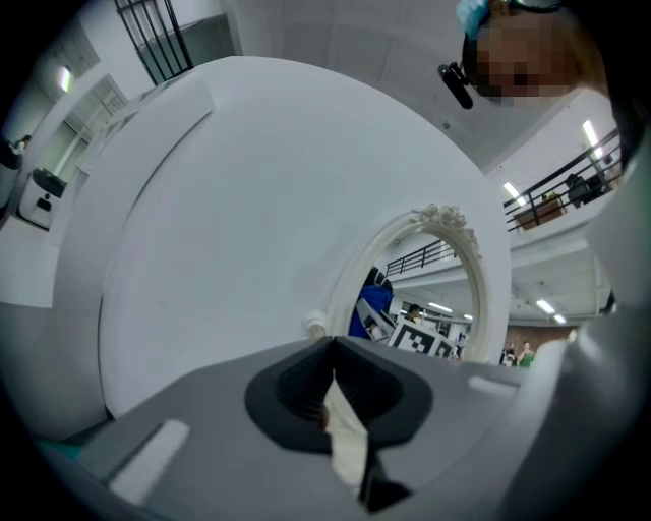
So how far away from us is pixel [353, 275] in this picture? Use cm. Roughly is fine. 34 cm.
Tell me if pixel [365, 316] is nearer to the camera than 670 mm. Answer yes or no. yes
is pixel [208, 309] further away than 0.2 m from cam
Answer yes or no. yes
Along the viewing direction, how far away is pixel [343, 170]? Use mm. Somewhere near 437 mm.
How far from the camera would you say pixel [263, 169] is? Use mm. Pixel [263, 169] sits about 413 mm away.
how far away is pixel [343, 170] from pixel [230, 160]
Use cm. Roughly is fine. Around 39 cm, point to point.
